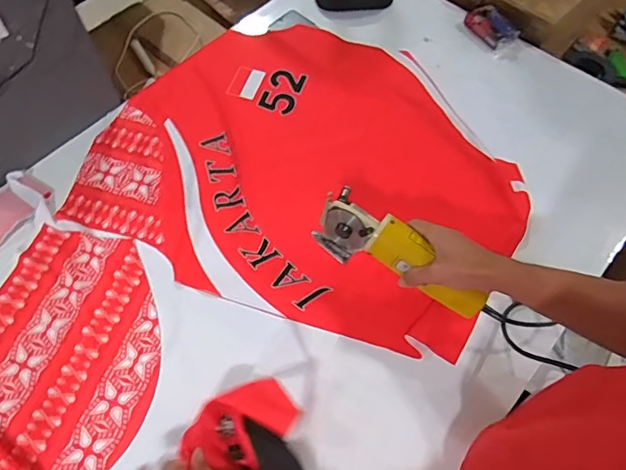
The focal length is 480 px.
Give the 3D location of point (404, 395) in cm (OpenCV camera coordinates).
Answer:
(12.0, 21.3, 63.4)

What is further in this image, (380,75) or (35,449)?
(380,75)

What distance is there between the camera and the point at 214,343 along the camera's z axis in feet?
2.181

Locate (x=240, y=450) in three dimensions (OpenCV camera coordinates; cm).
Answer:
(-8.7, 25.9, 57.6)

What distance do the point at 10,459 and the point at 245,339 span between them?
30.9cm

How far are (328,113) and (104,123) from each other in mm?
402

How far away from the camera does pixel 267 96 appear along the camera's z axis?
872mm

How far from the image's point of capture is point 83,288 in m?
0.691

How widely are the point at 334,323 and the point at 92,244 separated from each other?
38.3 cm

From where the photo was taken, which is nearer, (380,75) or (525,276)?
(525,276)

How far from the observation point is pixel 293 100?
0.866 m

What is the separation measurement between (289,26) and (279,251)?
492mm

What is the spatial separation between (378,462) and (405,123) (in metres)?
0.528

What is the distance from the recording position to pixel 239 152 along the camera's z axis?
815 mm

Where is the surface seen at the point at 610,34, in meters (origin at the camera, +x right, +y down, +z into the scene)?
(0.630, -0.424, 1.016)

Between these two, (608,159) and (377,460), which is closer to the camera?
(377,460)

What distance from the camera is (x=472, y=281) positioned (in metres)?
0.573

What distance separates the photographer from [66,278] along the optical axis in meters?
0.699

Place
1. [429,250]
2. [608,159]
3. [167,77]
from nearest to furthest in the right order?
[429,250] → [608,159] → [167,77]

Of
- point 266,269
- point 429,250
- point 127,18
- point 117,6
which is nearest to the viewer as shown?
point 429,250

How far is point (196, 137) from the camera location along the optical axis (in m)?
0.826

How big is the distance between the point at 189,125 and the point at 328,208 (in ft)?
1.117

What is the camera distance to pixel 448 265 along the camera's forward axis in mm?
583
